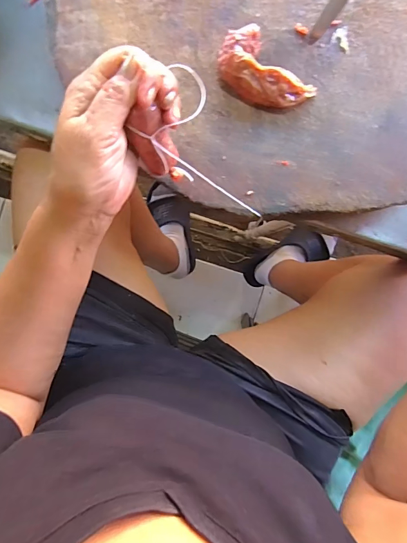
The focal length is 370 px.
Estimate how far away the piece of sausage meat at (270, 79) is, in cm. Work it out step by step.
Edge pixels: (228, 30), (298, 105)
Real span ≈ 9.1 cm
Span in pixels = sqrt((298 - 228)^2 + (105 - 30)^2) = 103 px
Depth = focal length * real span / span in pixels = 370 * 9.1 / 103 = 32.7 cm
